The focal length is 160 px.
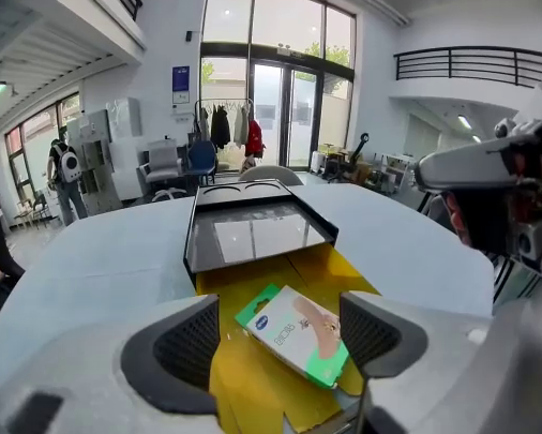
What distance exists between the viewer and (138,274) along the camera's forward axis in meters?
0.24

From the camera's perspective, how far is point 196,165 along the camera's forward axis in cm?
232.9

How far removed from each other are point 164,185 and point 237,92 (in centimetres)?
225.8

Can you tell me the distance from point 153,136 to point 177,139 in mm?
444

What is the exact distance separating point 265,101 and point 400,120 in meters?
3.97

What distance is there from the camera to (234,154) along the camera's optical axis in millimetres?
3399

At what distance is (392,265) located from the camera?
27.2 cm

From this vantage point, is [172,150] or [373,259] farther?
[172,150]

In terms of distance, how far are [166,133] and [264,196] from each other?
3.17 metres

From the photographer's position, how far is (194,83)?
2.20 metres

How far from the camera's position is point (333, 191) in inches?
24.73

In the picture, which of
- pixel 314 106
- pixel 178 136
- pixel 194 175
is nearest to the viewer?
pixel 194 175

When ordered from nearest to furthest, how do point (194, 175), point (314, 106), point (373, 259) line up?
point (373, 259)
point (194, 175)
point (314, 106)

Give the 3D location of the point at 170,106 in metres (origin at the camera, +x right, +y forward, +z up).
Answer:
(-1.766, 2.252, 1.907)

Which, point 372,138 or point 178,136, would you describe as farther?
point 372,138

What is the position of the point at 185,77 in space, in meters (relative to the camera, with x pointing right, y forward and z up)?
(-1.505, 2.100, 2.392)

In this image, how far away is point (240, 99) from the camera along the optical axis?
262.1 centimetres

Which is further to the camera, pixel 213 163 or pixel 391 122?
pixel 391 122

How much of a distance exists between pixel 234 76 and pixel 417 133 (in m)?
5.75

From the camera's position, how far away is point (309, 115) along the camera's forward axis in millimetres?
3342

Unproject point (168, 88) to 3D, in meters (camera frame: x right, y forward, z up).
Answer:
(-1.788, 2.086, 2.193)

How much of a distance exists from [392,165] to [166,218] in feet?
16.13

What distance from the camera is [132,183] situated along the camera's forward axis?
222.6cm
